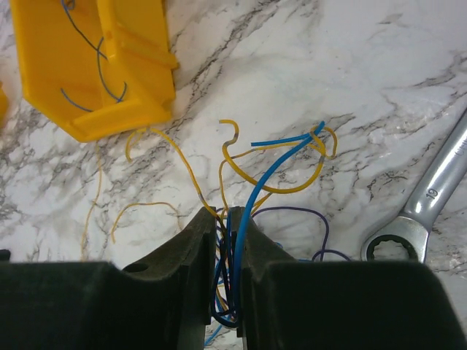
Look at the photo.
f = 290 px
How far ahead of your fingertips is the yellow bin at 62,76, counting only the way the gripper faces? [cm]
17 centimeters along the approach axis.

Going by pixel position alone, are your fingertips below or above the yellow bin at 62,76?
In the picture, the fingertips are below the yellow bin at 62,76.

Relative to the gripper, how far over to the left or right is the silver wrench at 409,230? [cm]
For the silver wrench at 409,230: 11 centimeters to the right.

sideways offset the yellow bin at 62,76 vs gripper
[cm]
Should be 16 centimeters to the left.

